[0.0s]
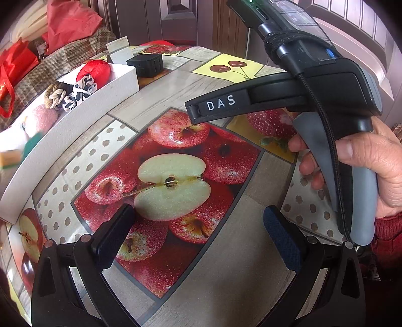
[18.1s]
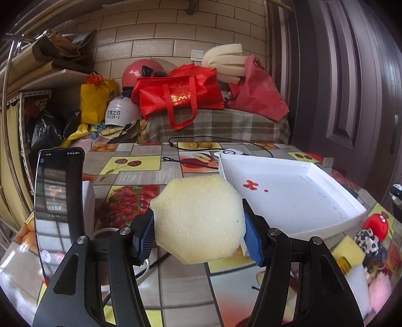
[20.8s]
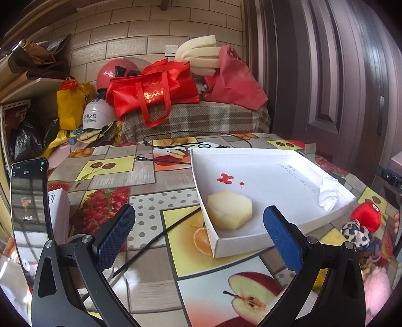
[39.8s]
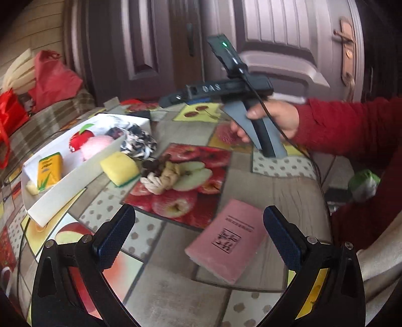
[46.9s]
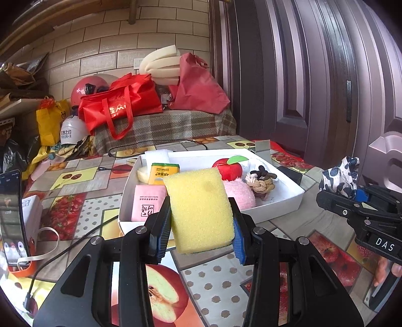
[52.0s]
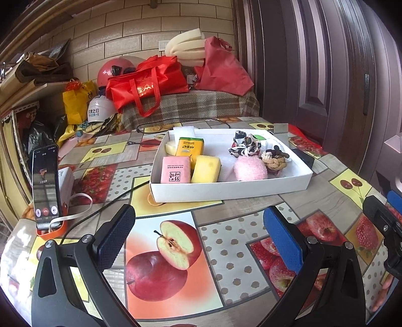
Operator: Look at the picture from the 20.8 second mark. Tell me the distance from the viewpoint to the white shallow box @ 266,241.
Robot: 15.5 centimetres
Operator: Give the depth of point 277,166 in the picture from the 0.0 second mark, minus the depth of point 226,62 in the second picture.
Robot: -51.9 centimetres
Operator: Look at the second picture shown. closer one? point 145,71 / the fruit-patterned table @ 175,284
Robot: the fruit-patterned table @ 175,284
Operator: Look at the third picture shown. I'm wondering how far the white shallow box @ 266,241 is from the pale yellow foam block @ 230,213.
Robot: 6.2 centimetres
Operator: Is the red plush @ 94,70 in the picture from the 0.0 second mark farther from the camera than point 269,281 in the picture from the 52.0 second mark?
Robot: yes
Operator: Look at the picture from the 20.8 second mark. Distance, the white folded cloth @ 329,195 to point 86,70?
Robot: 125.4 centimetres
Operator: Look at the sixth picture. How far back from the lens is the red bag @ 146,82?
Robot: 62.8 centimetres
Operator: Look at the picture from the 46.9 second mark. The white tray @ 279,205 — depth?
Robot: 21.2 centimetres
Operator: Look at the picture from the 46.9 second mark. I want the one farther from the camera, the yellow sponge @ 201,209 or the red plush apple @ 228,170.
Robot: the red plush apple
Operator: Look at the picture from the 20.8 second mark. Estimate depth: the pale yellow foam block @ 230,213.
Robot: 19.3 centimetres
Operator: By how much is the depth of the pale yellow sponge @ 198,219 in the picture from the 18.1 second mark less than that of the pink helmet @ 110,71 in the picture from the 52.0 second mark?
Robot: 53.5 centimetres
